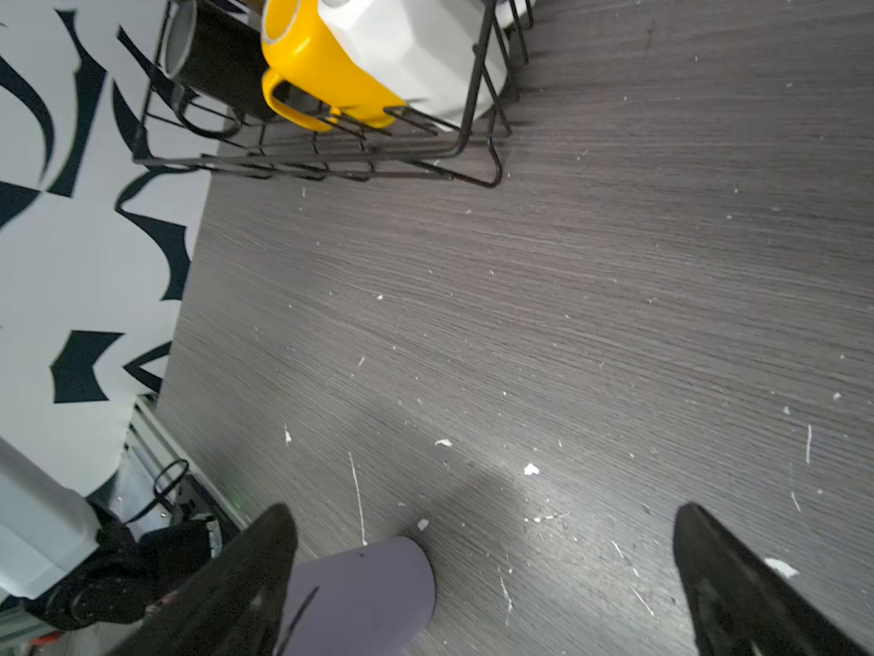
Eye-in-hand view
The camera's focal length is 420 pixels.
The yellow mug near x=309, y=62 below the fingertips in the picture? no
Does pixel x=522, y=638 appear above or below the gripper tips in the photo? below
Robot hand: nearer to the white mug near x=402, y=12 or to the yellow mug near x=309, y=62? white mug
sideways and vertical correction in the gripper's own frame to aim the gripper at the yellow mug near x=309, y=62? left 0.125 m, up 0.084 m
